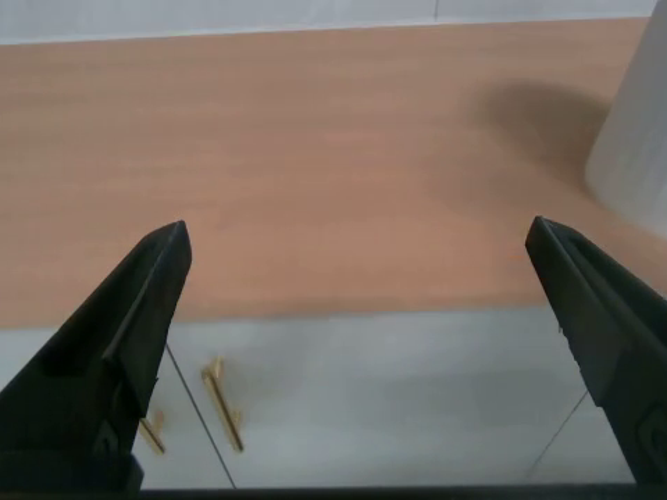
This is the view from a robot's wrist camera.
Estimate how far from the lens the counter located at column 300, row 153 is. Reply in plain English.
Roughly 45.0 cm.
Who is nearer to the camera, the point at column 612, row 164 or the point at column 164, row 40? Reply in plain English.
That would be the point at column 612, row 164.
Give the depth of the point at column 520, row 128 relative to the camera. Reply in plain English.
Estimated at 48.1 cm.
